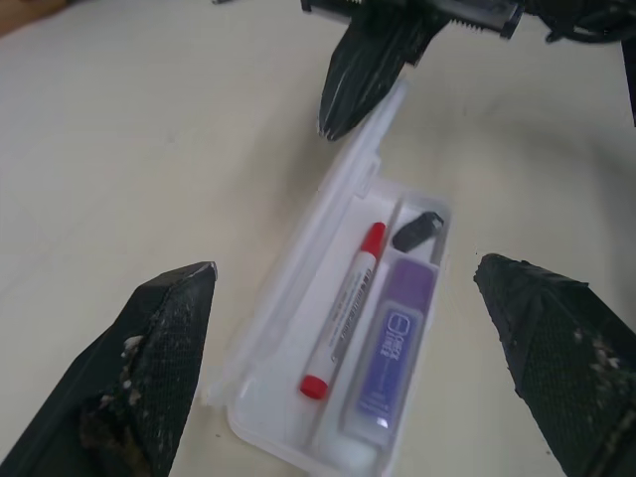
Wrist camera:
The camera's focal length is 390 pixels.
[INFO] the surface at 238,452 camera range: 0.197 metres
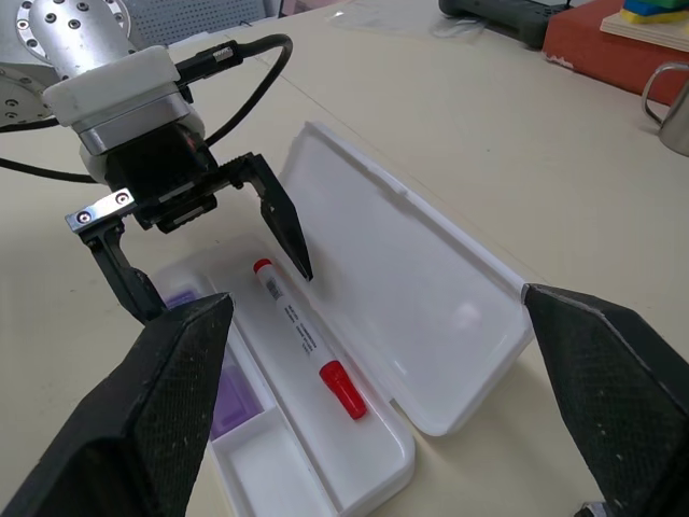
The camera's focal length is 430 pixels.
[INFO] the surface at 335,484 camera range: 0.203 metres
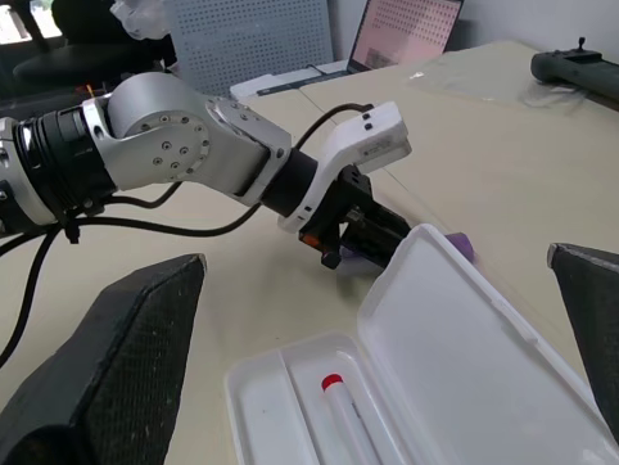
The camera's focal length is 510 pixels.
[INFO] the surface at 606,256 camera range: 0.086 metres
